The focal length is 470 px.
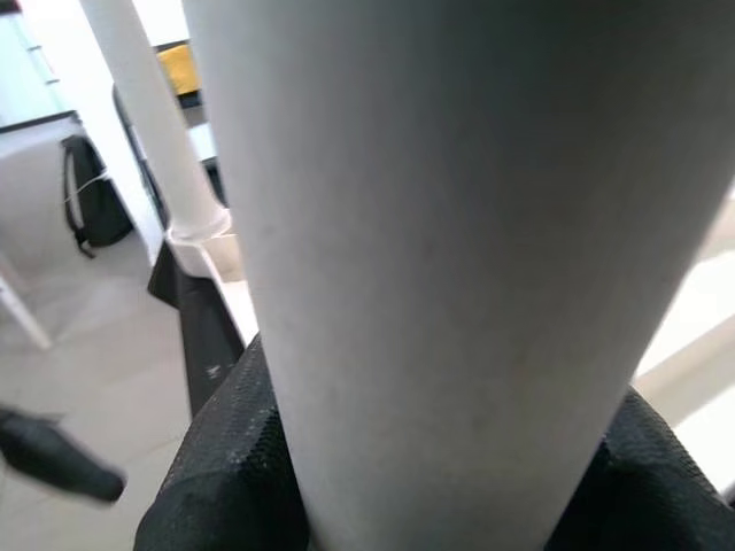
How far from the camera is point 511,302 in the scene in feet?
0.15

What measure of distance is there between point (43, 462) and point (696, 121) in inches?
9.46

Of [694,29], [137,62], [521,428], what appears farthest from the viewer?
[137,62]

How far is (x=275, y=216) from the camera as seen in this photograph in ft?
0.16

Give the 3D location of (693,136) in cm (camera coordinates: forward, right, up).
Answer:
(4.0, 2.8, 1.1)

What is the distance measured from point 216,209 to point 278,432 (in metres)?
0.38

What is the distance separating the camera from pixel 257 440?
0.194 ft

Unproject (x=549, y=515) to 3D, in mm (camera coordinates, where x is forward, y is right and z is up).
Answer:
(62, 25, -33)

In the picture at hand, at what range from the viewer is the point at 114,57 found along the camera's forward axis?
1.077 ft

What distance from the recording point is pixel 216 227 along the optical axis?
0.41m

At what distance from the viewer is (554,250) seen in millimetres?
44

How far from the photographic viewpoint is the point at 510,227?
43mm

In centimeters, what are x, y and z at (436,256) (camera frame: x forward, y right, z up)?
(4.6, 0.7, 0.1)

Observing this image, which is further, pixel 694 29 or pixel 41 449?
pixel 41 449

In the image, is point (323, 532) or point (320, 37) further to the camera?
point (323, 532)

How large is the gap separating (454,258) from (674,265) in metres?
0.02

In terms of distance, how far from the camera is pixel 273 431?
0.06 meters

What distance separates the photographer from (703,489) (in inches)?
2.33

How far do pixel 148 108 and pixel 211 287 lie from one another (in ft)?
0.48

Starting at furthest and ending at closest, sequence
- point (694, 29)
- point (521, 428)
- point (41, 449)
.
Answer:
point (41, 449) > point (521, 428) > point (694, 29)

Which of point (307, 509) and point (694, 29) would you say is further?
point (307, 509)
